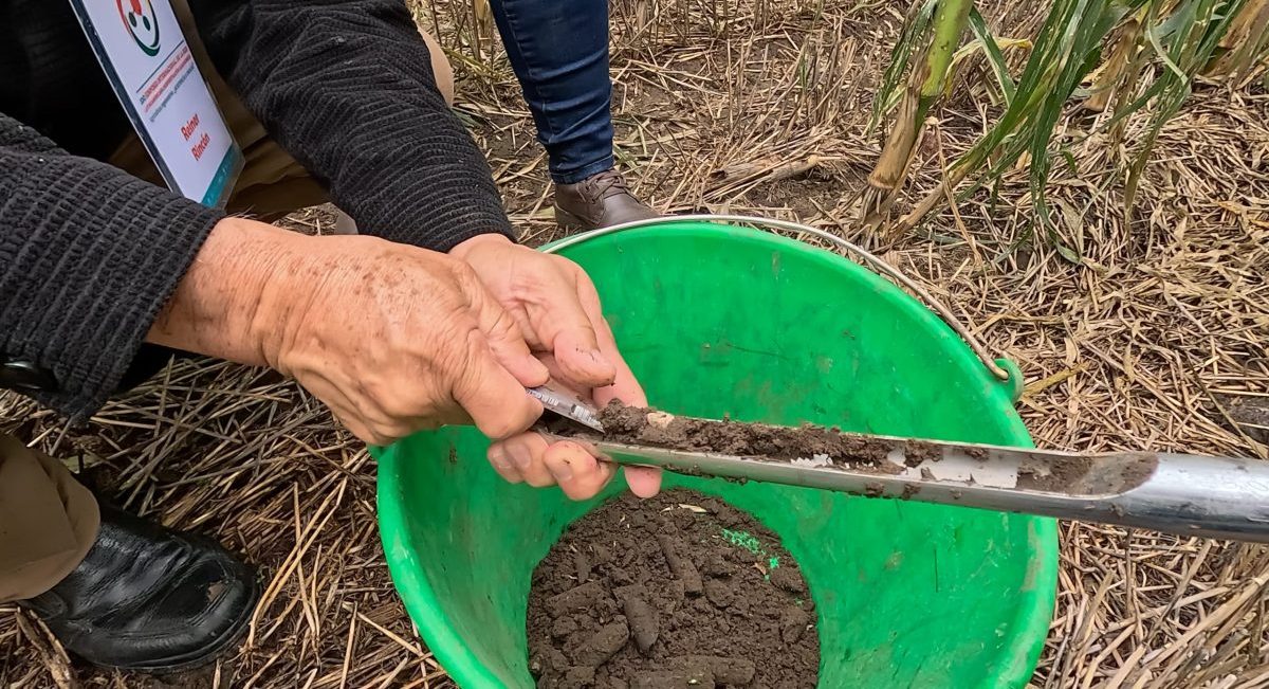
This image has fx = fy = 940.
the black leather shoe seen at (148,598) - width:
11.4 cm
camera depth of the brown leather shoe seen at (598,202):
96.8 cm
